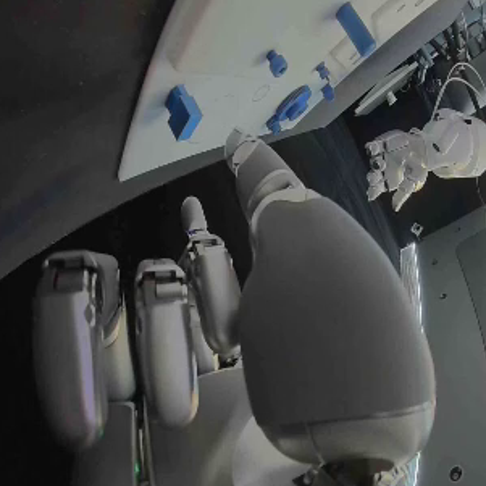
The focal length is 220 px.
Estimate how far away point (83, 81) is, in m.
0.085
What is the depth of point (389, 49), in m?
0.342
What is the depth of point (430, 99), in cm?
161.4
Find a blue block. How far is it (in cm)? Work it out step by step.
Pixel: (186, 113)
Opposite edges: (171, 90), (191, 131)
Apparent size = √((191 - 171)² + (131 - 90)²) = 46 px
Real size ≈ 2.9 cm
Depth = focal length × real size / apparent size = 220 × 2.9 / 46 = 13.9 cm
